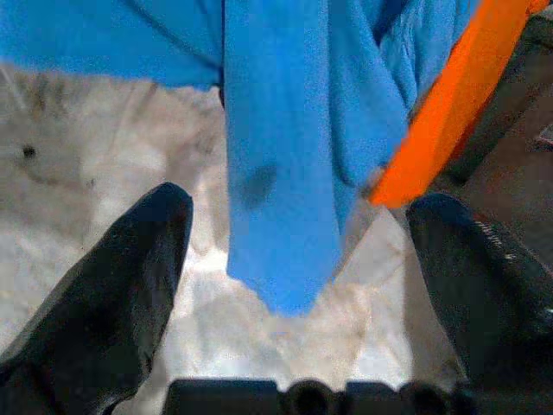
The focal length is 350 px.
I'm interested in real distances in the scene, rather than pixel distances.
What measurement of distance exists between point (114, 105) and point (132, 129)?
4.95 inches

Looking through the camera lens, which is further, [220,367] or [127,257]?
[220,367]

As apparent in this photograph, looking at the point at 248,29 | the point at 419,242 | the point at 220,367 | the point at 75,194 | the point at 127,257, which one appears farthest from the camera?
the point at 75,194

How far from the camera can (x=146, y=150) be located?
0.979 metres

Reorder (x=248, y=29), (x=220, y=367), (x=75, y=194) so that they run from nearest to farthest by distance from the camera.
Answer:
(x=248, y=29) < (x=220, y=367) < (x=75, y=194)

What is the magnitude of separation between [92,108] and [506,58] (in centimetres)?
107.4

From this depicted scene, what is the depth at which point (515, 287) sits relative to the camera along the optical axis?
0.063 meters

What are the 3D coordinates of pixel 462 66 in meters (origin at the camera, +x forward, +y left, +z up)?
(0.595, -0.318, 0.235)

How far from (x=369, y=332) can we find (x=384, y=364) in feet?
0.229

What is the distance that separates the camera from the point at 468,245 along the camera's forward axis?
7.6cm

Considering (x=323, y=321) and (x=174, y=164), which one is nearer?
(x=323, y=321)

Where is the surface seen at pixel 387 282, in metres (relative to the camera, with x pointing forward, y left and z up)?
(0.860, -0.274, -0.191)

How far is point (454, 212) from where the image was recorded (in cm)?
8.6

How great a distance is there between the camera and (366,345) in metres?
0.772

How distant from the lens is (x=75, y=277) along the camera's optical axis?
0.063m

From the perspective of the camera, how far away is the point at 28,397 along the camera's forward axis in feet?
0.208

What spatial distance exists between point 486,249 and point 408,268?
0.880 metres

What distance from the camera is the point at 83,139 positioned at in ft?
3.195

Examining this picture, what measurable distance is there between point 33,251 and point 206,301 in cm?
40.2

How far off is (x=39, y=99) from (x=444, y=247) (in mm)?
1250

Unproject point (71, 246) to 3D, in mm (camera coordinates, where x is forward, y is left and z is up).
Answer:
(797, 465, -97)

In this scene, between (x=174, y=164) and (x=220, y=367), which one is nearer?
(x=220, y=367)

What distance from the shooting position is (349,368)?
74.1 cm
